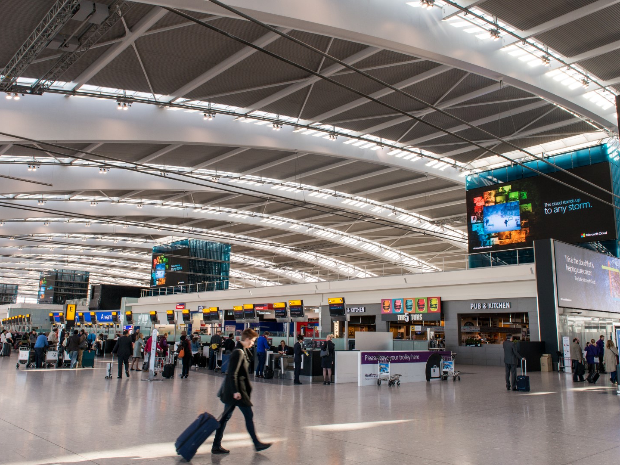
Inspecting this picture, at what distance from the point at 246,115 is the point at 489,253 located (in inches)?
535

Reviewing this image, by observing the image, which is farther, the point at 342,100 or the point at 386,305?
the point at 386,305

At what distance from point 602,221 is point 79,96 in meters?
19.2

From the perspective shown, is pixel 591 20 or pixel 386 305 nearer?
pixel 591 20

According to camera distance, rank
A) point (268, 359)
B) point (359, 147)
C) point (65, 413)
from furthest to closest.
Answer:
point (359, 147) > point (268, 359) > point (65, 413)

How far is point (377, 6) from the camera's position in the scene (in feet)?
39.2

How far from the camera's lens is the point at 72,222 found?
3534cm

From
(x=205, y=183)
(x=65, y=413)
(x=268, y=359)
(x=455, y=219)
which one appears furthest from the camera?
(x=455, y=219)

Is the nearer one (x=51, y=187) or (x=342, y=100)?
(x=342, y=100)

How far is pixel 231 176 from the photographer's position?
2544 cm

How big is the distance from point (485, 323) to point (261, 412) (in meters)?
18.0

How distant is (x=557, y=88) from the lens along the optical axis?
16.3 metres

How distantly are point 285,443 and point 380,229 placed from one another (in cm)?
3012

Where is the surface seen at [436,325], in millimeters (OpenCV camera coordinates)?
(6687, 4889, 26773)

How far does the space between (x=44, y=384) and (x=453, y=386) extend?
1064 centimetres

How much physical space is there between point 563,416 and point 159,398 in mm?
7626

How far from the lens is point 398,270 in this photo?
33.6 m

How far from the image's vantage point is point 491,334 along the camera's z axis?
24.2 m

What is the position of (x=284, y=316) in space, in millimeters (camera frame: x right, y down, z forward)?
(-1318, 4345, 26332)

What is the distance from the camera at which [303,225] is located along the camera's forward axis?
35853 mm

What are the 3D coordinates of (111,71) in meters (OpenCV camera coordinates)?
(-5.63, -4.57, 14.55)

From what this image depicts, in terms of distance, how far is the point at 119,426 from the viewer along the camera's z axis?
728 centimetres

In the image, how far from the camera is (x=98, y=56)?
1378 centimetres
